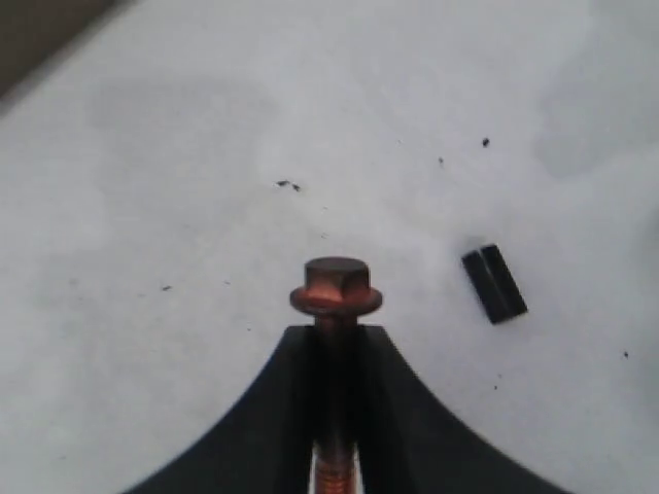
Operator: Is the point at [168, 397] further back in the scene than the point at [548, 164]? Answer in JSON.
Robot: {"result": false}
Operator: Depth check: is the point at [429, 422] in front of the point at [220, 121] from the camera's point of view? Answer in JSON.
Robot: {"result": true}
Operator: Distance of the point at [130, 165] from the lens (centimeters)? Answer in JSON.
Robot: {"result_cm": 26.1}
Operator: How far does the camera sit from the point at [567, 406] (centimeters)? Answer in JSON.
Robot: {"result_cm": 24.9}
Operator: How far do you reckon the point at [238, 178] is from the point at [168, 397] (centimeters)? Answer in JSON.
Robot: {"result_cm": 11.1}
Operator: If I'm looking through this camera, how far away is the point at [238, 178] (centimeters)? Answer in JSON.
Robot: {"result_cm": 26.4}
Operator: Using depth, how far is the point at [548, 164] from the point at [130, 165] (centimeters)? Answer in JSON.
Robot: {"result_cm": 22.2}
